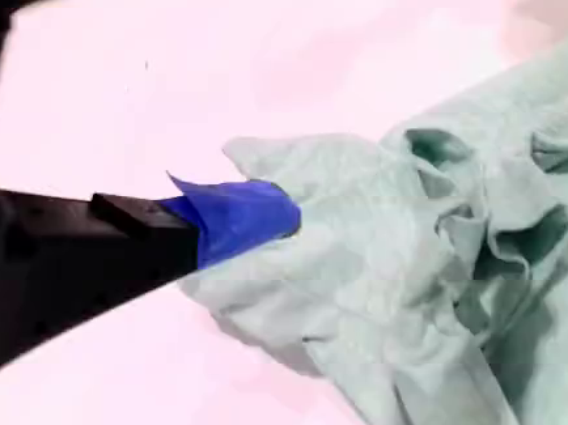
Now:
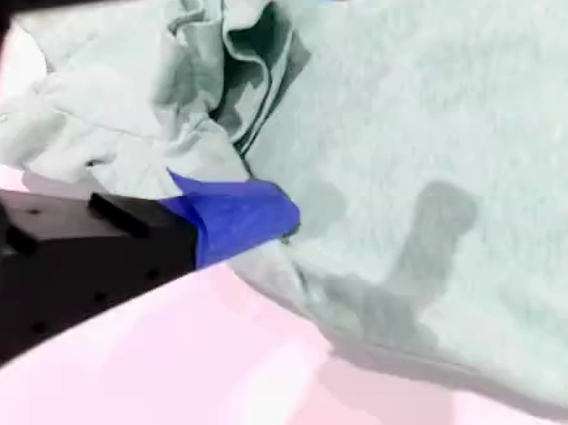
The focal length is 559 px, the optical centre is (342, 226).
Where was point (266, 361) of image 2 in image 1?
out of view
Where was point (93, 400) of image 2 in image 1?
out of view
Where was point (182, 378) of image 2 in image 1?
out of view
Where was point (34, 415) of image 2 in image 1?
out of view
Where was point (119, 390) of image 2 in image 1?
out of view
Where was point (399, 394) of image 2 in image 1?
out of view
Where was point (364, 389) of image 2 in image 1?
out of view
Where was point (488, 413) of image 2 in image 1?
out of view
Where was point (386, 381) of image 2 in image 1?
out of view
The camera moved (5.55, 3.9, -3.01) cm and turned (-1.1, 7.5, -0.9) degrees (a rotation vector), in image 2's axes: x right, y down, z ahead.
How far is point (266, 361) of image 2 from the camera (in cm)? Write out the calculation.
Match in image 1: out of view, so can't triangulate
Depth by eye ≈ 16.1 cm
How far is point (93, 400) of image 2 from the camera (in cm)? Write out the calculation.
Match in image 1: out of view, so can't triangulate
Depth by eye ≈ 19.5 cm
